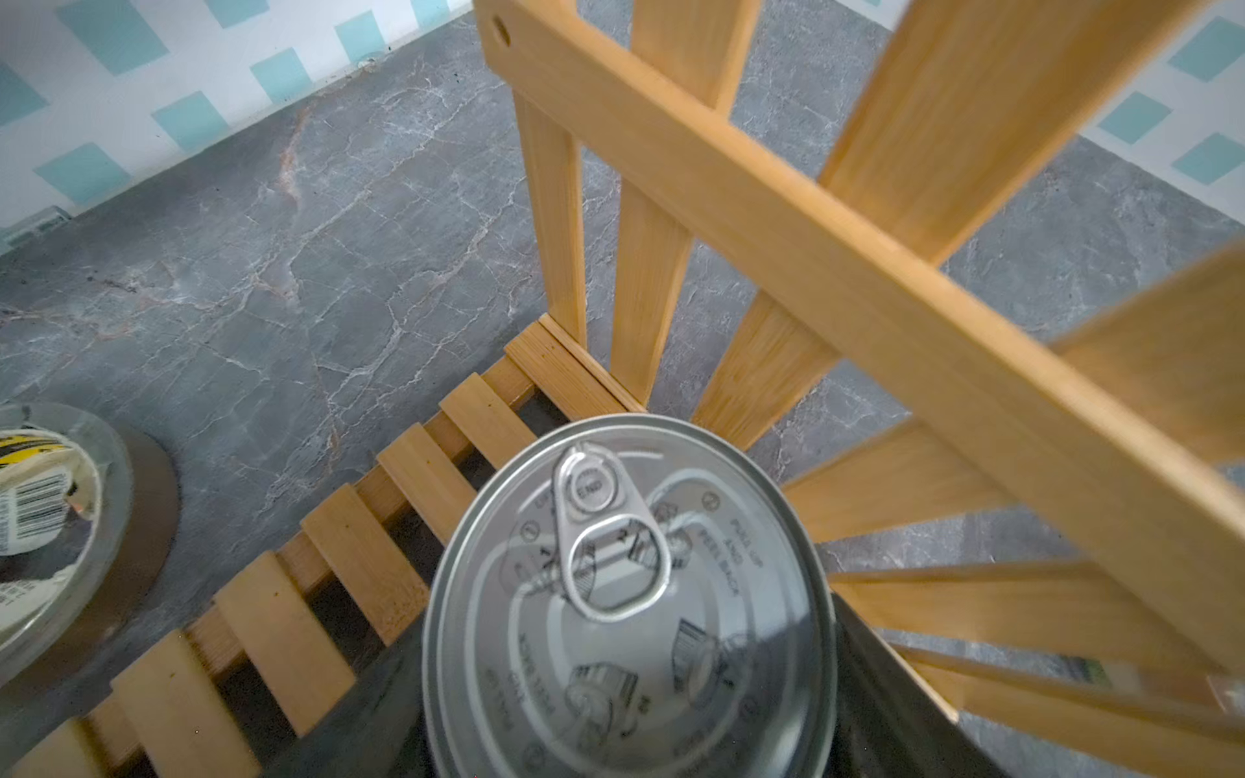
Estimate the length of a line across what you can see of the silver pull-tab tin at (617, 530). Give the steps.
Physical size ≈ 2.0 cm
Opposite edges: (557, 536), (659, 527)
Apparent size = √((659 - 557)² + (536 - 527)²) = 102 px
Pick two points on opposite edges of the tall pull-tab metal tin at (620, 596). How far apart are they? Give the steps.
Physical size ≈ 7.3 cm
Opposite edges: (432, 596), (828, 596)
Apparent size = 828 - 432 = 396 px
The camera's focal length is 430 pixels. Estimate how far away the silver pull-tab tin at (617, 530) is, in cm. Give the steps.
Distance = focal length × physical size / apparent size = 430 × 2.0 / 102 = 8.4 cm
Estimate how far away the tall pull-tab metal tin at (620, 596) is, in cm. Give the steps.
Distance = focal length × physical size / apparent size = 430 × 7.3 / 396 = 7.9 cm
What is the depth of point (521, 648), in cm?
7.8
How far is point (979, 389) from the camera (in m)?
0.065
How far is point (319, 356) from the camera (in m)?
0.205
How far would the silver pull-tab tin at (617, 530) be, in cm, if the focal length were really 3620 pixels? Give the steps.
Distance = focal length × physical size / apparent size = 3620 × 2.0 / 102 = 71.0 cm
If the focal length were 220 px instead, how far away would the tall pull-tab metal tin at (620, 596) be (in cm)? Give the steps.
Distance = focal length × physical size / apparent size = 220 × 7.3 / 396 = 4.1 cm
